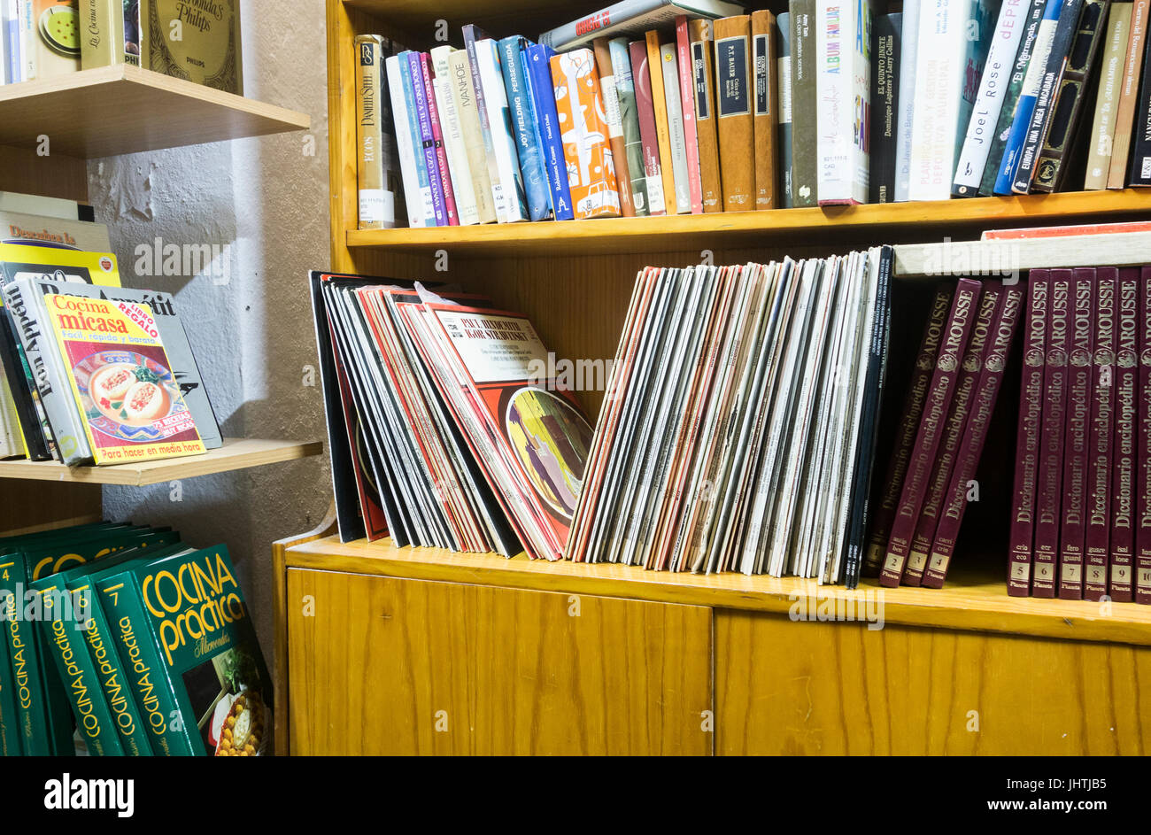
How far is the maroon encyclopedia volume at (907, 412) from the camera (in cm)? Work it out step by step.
Edge pixels: (946, 282), (867, 576)
Physical span: about 33.9 cm
Span in pixels = sqrt((946 - 867)^2 + (576 - 282)^2) = 304 px
Focal length: about 850 px
Depth = focal length * physical span / span in pixels = 850 * 33.9 / 304 = 94.8 cm
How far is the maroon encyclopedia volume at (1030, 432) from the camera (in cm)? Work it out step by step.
Edge pixels: (1041, 268), (1018, 597)
Physical span: about 34.2 cm
Span in pixels = sqrt((1041 - 1018)^2 + (597 - 268)^2) = 330 px
Depth = focal length * physical span / span in pixels = 850 * 34.2 / 330 = 88.1 cm
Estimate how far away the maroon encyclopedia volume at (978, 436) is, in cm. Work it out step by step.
Edge pixels: (1017, 283), (933, 588)
Physical span: about 33.4 cm
Span in pixels = sqrt((1017 - 933)^2 + (588 - 283)^2) = 316 px
Depth = focal length * physical span / span in pixels = 850 * 33.4 / 316 = 89.8 cm
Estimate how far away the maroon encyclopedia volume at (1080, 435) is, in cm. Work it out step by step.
Edge pixels: (1084, 268), (1069, 599)
Physical span: about 33.7 cm
Span in pixels = sqrt((1084 - 1069)^2 + (599 - 268)^2) = 331 px
Depth = focal length * physical span / span in pixels = 850 * 33.7 / 331 = 86.5 cm
